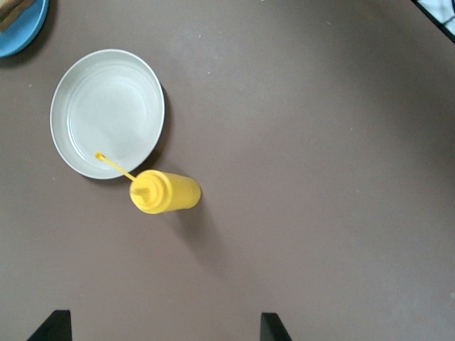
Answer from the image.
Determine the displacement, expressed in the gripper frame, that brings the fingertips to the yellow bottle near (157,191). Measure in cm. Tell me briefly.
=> 2 centimetres to the left, 5 centimetres up and 18 centimetres forward, relative to the hand.
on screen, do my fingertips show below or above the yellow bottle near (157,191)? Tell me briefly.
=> In the picture, the fingertips are below the yellow bottle near (157,191).
